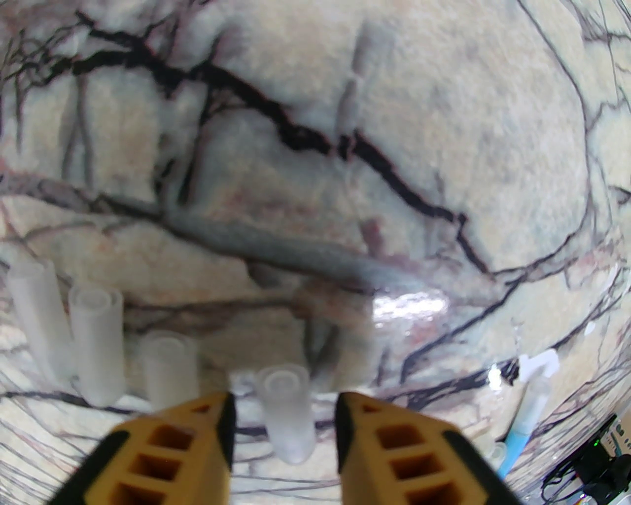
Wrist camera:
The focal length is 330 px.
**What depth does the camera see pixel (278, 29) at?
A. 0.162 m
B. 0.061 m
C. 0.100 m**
B.

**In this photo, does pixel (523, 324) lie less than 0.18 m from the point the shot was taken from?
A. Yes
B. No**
A.

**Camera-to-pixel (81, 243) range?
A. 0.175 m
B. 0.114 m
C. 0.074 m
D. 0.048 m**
C.

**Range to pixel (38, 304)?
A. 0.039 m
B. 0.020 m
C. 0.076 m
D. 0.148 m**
C.

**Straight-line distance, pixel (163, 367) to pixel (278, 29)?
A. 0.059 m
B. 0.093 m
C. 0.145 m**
B.

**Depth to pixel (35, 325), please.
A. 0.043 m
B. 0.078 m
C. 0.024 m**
B.

